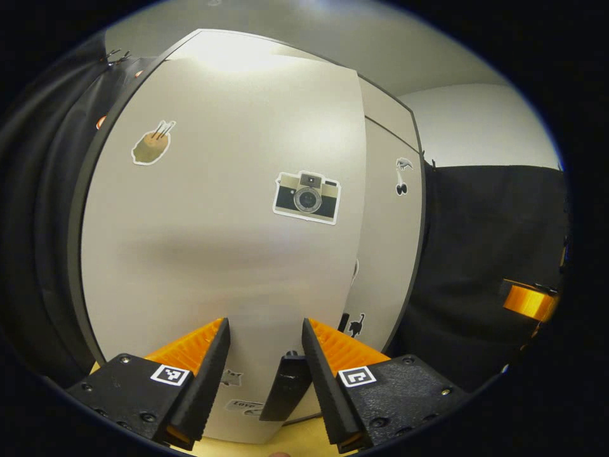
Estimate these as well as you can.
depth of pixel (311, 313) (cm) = 16.2
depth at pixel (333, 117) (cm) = 17.9
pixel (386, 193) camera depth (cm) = 29.9
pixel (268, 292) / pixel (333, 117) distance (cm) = 19.7
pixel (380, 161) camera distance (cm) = 29.6
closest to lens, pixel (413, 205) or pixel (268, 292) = pixel (268, 292)
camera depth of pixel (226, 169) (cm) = 14.0
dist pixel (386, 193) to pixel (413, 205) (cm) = 8.5
